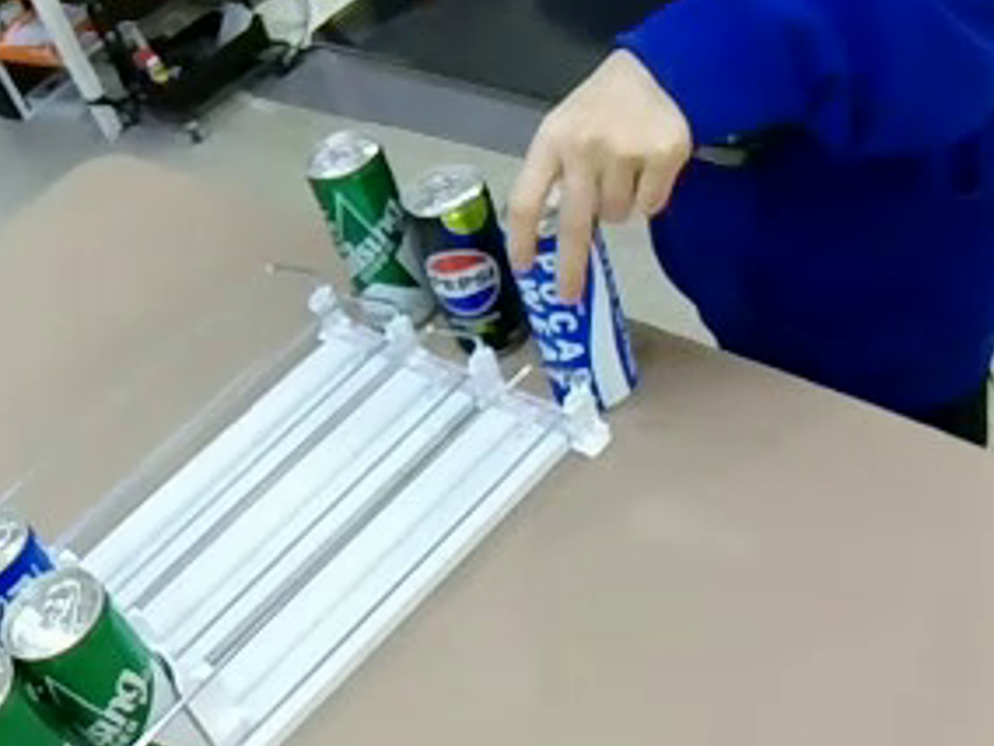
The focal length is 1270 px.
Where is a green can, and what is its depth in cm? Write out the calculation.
Pixel: (71, 646)
Endpoints: (65, 721), (153, 652)
Size in the image = √((153 - 65)² + (721 - 652)²) = 112 px
True size ≈ 5.2 cm
Distance from the camera = focal length · true size / size in the image = 1270 · 5.2 / 112 = 59.0 cm
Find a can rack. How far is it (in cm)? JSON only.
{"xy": [299, 516], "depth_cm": 74.3}
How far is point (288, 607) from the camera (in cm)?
70.1
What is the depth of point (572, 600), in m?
0.64
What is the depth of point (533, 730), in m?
0.60
